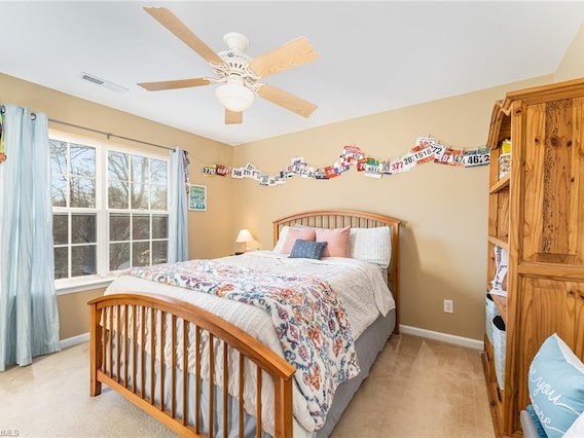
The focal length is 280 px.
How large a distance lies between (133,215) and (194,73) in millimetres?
1914

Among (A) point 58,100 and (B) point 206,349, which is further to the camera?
(A) point 58,100

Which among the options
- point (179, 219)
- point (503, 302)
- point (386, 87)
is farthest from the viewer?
point (179, 219)

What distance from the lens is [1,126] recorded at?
2.37m

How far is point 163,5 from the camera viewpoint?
5.24 feet

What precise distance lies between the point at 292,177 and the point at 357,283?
80.8 inches

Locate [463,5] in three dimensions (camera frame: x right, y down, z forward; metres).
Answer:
(0.97, -1.20, 1.53)

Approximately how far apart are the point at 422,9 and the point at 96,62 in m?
2.33

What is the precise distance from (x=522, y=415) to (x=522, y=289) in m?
0.59

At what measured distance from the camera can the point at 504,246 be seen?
60.3 inches

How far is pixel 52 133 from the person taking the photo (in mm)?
2746

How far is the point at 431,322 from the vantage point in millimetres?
2804

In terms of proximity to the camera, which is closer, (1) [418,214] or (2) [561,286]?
(2) [561,286]

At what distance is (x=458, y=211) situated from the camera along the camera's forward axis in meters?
2.64

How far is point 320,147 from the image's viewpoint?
3570 mm

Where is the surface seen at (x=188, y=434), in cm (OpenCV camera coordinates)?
(-51, 107, 141)

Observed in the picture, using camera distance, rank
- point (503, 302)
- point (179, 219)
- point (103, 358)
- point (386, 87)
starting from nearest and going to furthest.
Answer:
1. point (503, 302)
2. point (103, 358)
3. point (386, 87)
4. point (179, 219)

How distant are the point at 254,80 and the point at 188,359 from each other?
64.1 inches

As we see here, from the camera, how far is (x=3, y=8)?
168 cm

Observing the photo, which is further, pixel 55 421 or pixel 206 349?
pixel 55 421

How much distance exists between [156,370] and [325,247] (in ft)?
5.85

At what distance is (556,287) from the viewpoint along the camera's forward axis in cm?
126

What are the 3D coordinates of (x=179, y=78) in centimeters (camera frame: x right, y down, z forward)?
(-96, -121, 244)
